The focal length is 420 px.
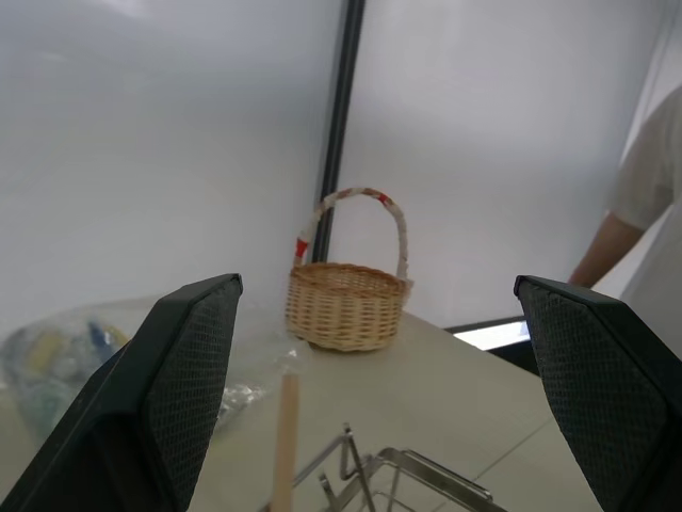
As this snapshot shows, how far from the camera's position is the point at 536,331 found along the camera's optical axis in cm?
9.5

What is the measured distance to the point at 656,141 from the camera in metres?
0.79

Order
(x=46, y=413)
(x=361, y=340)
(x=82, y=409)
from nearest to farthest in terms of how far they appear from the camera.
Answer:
(x=82, y=409), (x=46, y=413), (x=361, y=340)

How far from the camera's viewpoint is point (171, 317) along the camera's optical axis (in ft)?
0.24

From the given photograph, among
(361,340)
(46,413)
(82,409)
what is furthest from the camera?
(361,340)

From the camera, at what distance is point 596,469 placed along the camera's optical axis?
0.239 ft

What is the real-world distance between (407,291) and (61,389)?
19.82 inches

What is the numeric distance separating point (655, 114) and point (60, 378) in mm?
1030

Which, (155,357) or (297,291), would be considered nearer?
(155,357)

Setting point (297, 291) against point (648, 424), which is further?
point (297, 291)

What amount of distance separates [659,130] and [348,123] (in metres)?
0.59

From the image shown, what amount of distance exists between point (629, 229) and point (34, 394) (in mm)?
1001

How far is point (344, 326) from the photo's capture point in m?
0.62

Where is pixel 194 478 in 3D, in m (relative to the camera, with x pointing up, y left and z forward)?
(-0.039, 0.026, 0.074)

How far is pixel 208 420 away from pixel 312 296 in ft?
1.81

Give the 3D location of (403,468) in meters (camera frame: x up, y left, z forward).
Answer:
(-0.126, -0.038, 0.250)

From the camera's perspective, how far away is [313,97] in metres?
0.83

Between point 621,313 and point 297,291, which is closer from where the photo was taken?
point 621,313

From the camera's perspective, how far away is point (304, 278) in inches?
25.66

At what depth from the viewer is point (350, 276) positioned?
0.79 meters

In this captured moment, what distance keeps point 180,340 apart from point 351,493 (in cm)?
18.9

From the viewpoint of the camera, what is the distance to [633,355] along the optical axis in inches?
2.57

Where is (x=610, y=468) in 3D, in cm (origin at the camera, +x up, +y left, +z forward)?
(-3.5, -4.5, 6.9)
